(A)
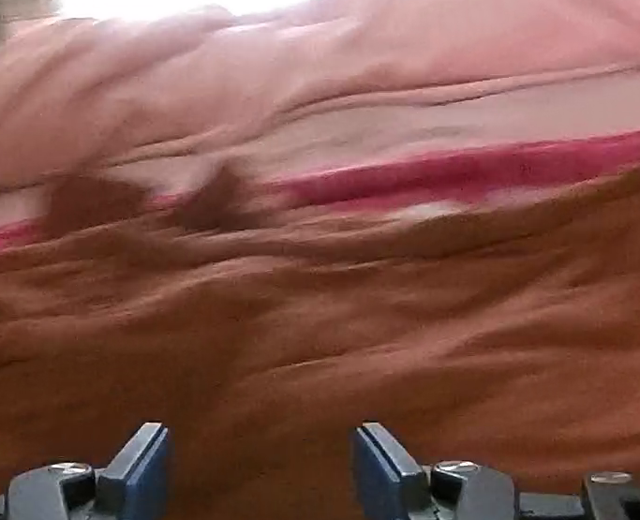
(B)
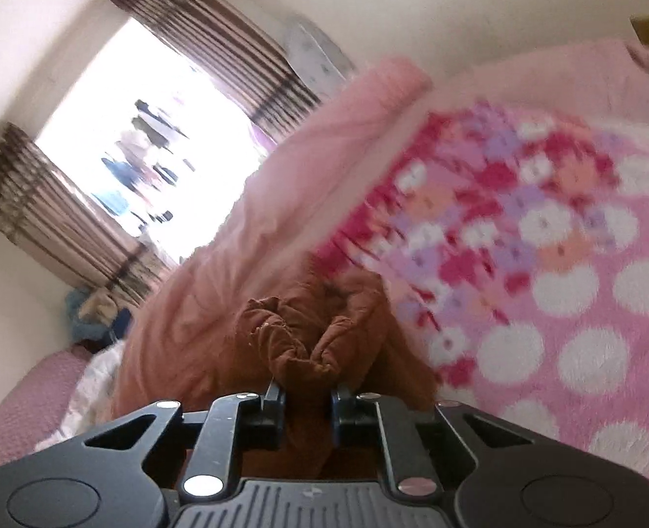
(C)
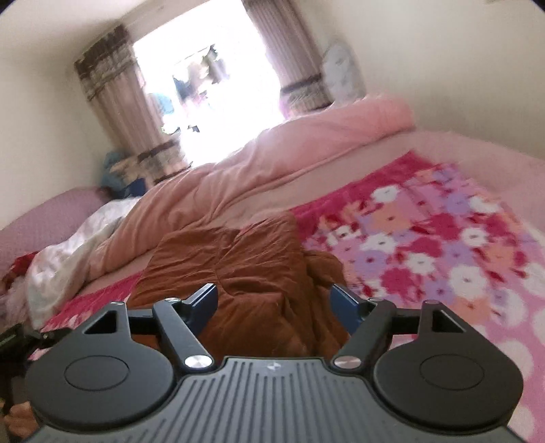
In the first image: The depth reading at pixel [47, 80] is 72.4 centimetres.
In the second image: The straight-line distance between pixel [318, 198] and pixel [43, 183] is 244.8 centimetres.
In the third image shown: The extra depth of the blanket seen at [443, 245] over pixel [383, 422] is 22.9 centimetres.
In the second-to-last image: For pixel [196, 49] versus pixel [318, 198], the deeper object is pixel [196, 49].
